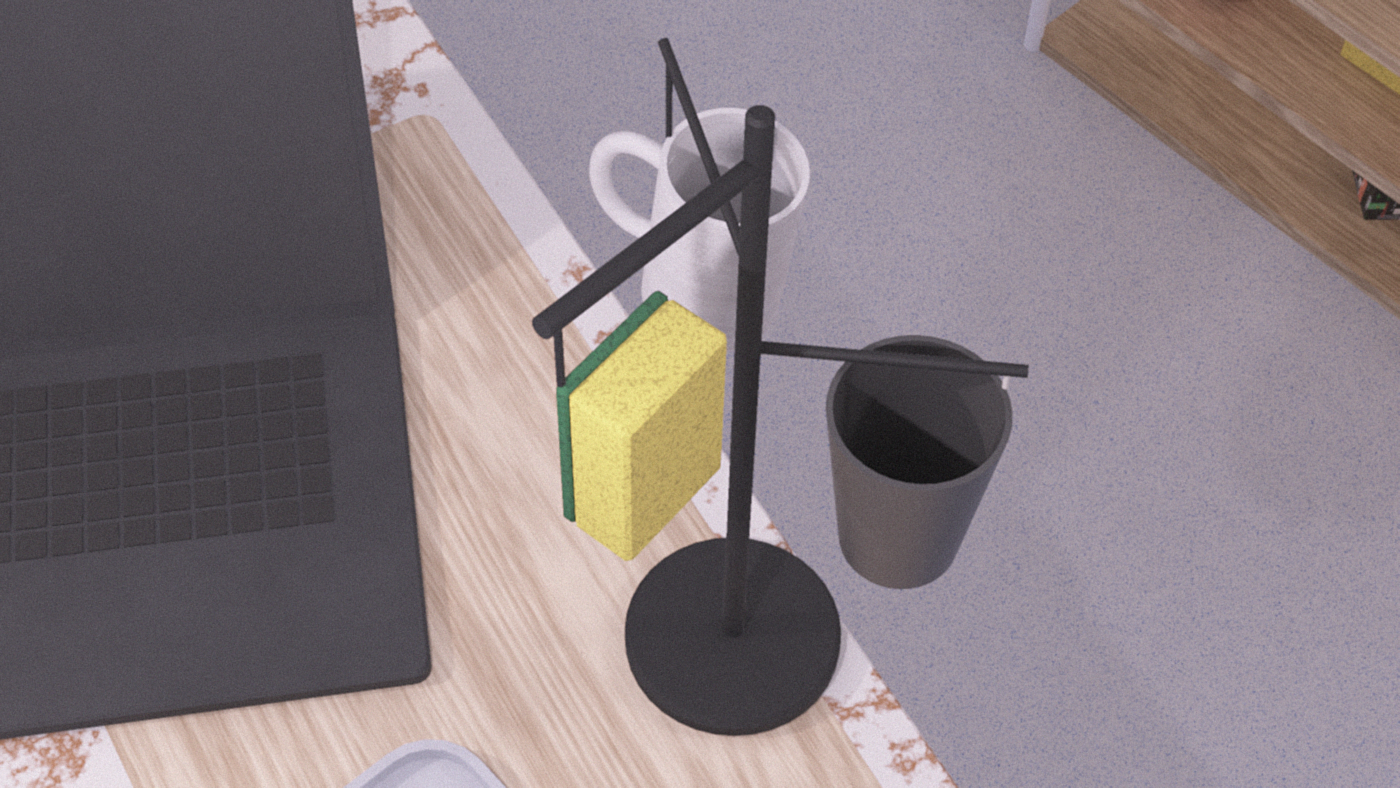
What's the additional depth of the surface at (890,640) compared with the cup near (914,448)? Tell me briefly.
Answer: Around 0.95 meters deeper.
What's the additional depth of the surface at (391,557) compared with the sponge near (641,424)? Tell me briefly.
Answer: Around 0.37 meters deeper.
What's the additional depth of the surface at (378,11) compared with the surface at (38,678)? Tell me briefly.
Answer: Around 0.28 meters deeper.
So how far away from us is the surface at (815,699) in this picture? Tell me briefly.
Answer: Maybe 1.18 meters.
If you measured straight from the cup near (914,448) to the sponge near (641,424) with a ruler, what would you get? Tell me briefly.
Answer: I'd say 0.23 meters.
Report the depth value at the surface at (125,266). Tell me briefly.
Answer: Maybe 1.28 meters.
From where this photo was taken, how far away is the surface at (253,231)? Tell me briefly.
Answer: Roughly 1.28 meters from the viewpoint.
